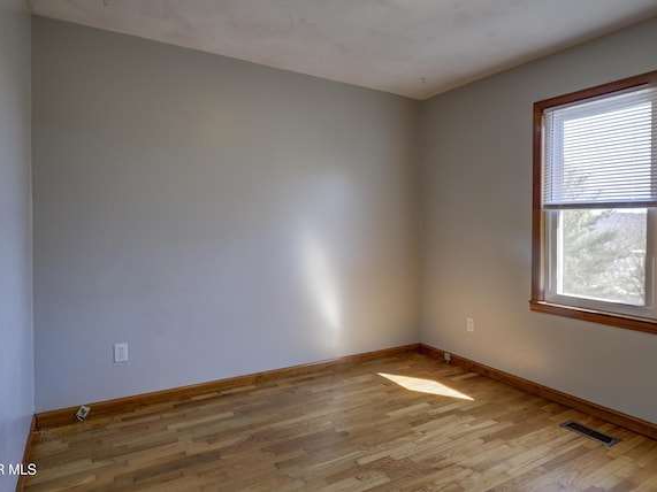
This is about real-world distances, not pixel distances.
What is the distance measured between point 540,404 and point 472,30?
253 cm

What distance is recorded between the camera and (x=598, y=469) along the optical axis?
6.97 ft

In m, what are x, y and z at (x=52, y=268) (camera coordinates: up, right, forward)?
(-0.14, -1.67, 2.65)

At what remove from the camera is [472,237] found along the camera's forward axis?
3.61 m

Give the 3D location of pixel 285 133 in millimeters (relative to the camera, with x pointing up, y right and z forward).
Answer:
(894, -337, 3417)

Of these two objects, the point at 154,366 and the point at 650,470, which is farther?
the point at 154,366

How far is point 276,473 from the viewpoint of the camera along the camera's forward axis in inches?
84.2

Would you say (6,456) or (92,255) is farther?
(92,255)

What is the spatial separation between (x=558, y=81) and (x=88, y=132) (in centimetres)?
315

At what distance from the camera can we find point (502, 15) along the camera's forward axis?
2435mm

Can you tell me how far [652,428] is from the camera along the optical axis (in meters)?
2.43

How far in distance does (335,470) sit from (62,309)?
1908 mm

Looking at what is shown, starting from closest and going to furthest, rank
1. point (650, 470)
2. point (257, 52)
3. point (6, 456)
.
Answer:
point (6, 456)
point (650, 470)
point (257, 52)

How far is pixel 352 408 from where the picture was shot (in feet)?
9.47

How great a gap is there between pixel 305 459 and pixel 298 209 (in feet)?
6.19

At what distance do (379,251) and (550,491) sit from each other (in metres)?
2.35

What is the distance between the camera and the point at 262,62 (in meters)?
3.26

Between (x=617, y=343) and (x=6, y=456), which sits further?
(x=617, y=343)

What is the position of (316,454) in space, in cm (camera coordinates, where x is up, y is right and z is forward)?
(-113, -6, 231)

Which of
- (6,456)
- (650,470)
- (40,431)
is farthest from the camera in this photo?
(40,431)

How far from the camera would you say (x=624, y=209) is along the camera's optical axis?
102 inches

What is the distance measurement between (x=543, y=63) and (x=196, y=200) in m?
2.67

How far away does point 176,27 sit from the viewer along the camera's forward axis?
2.69 meters
